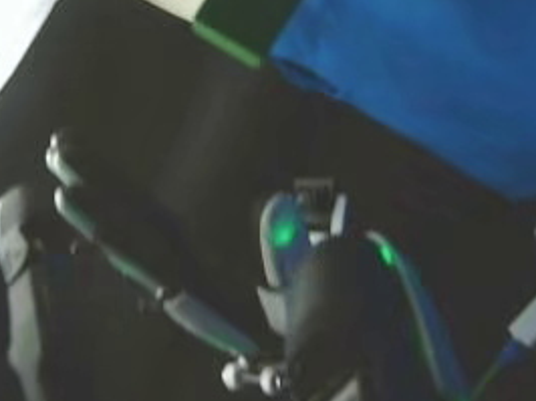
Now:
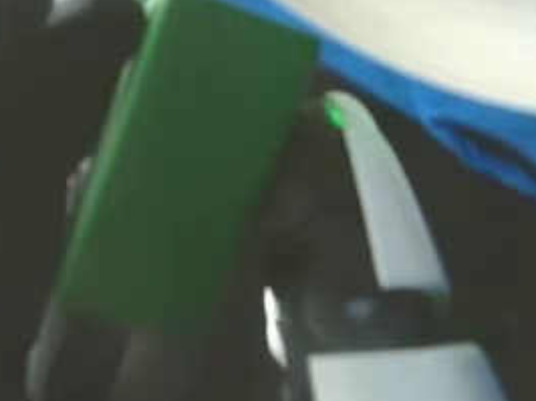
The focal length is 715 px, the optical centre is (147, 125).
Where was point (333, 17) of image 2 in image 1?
out of view
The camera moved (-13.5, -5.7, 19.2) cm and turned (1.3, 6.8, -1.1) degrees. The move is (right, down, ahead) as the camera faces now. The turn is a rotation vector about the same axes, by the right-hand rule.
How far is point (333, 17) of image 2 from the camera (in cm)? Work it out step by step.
In image 1: out of view, so can't triangulate
Depth ≈ 21.4 cm
